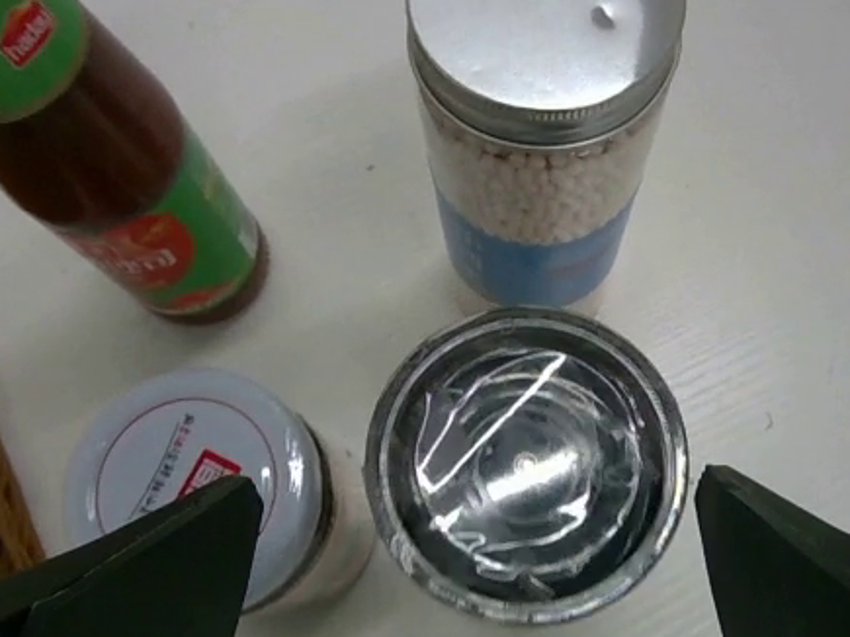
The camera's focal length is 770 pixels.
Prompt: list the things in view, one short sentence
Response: A dark red-brown bottle with a green label, a jar of pale beads with a metal lid, a white-lidded jar, a round container with a clear shiny top, and two black gripper fingers.

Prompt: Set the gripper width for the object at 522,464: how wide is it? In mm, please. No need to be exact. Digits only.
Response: 61

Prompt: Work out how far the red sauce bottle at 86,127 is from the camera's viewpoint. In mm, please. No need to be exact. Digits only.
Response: 189

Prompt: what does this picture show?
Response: A top-down wrist-camera view of a sauce bottle and several lidded containers on a white surface, with dark gripper fingers at the bottom corners.

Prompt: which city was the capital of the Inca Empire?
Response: Cusco

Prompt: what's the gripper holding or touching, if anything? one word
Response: Nothing

